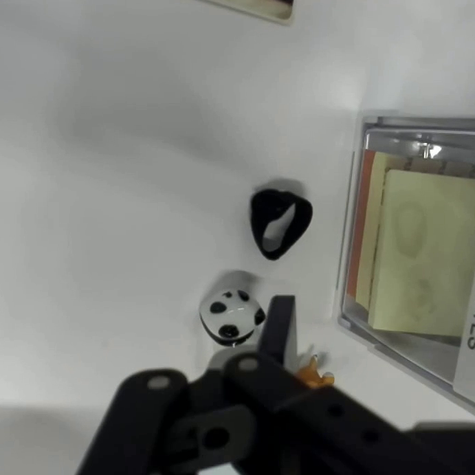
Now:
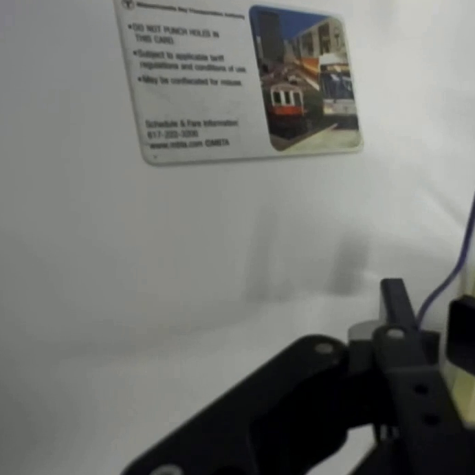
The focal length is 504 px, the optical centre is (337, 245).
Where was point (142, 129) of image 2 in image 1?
out of view
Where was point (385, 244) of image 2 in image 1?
[283, 110]
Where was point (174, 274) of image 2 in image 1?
[80, 60]
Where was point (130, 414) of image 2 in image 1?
[16, 156]
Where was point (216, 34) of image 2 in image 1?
out of view
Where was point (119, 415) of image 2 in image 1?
[5, 153]
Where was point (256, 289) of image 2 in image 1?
[151, 101]
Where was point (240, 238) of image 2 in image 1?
[148, 53]
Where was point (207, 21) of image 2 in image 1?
out of view
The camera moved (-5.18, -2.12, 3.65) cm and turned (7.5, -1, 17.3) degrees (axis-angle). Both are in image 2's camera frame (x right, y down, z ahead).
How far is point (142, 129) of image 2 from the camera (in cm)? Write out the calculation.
Match in image 1: out of view, so can't triangulate
Depth by eye ≈ 14.6 cm
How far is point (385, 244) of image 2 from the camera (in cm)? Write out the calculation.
Match in image 1: (283, 110)
Lens distortion: small
With the camera's turn undone = (283, 110) rotated by (-7.5, 1, -17.3) degrees = (266, 198)
Parallax in x = 266 - 385 = -119 px
Pixels from centre = 266 - 337 = -71 px
Depth = (focal length × move right - pixels from centre × move ahead) / parallax = (504 × (-5.18) - (-71) × 3.65) / (-119) = (-2610.72 - (-259.15)) / (-119) = -2351.57 / (-119) = 19.8 cm
